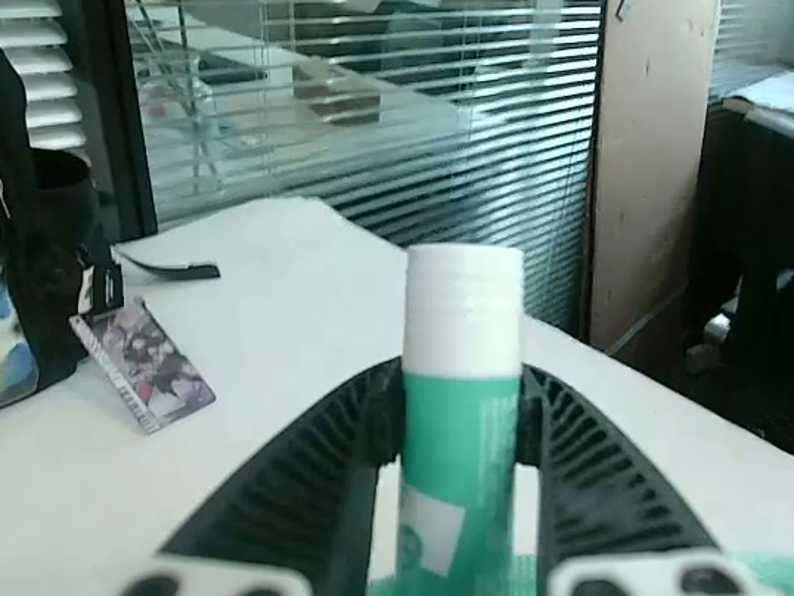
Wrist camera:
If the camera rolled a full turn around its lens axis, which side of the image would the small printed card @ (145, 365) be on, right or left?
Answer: Left
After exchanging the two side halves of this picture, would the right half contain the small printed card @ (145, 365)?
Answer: Yes
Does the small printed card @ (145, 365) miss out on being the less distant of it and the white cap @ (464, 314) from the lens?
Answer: Yes
